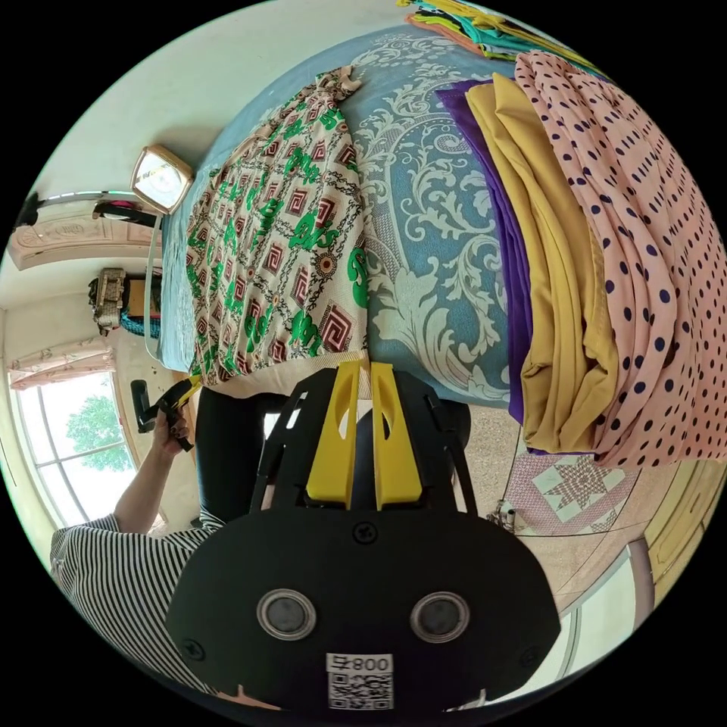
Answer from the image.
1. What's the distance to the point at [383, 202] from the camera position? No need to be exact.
15 centimetres.
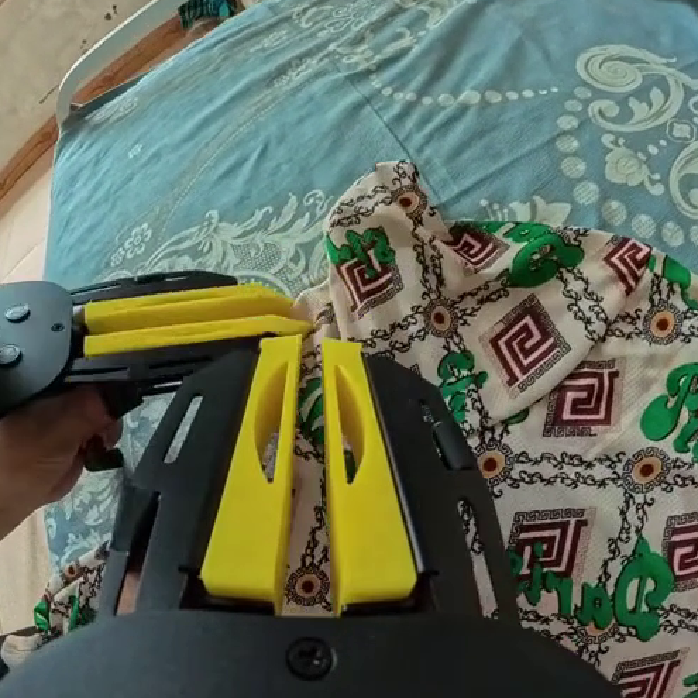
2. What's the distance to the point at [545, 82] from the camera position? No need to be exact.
24 centimetres.
